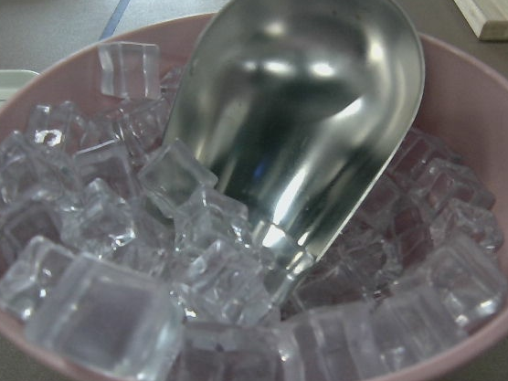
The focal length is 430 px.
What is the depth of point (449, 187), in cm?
17.1
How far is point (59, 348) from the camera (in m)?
0.085
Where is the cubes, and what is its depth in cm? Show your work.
Pixel: (109, 311)
Edge pixels: (49, 294), (179, 348)
Size in the image = √((179 − 49)² + (348 − 294)²) = 141 px
Actual size ≈ 3.1 cm
Depth = focal length × actual size ÷ size in the image = 430 × 3.1 ÷ 141 = 9.5 cm
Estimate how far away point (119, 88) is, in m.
0.204
